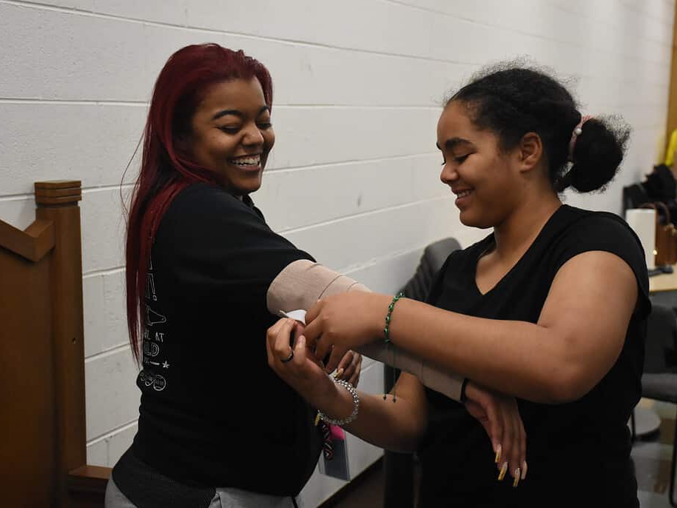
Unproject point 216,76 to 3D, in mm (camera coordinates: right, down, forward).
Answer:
(-181, -262, 1235)

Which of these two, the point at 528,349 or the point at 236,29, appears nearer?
the point at 528,349

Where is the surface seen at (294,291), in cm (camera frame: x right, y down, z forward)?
(-6, 5, 108)

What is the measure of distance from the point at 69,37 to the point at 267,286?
1.10 metres

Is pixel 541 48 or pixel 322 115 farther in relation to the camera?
pixel 541 48

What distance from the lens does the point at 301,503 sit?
53.1 inches

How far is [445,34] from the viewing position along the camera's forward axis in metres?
3.82

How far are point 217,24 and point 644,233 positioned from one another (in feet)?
8.06

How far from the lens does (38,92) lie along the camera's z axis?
1.83 meters

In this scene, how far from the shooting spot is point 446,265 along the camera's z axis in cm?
143

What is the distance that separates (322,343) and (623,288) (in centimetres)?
40

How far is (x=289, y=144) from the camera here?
2.75m

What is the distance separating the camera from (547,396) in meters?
1.03

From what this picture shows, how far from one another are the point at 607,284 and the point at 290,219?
180 centimetres

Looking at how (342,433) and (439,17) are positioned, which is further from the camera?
(439,17)

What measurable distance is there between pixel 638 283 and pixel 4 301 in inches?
44.9

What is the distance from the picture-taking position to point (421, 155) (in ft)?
12.2

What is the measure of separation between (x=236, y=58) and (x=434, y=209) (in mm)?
2714

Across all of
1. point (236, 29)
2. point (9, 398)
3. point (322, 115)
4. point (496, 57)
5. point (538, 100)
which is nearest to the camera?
point (538, 100)

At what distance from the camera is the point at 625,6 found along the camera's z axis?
290 inches

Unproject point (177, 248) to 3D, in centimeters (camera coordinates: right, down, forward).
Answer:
(-22, -1, 113)

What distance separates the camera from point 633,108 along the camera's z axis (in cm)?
808

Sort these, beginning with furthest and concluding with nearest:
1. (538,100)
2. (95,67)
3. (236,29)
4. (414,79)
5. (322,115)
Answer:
1. (414,79)
2. (322,115)
3. (236,29)
4. (95,67)
5. (538,100)
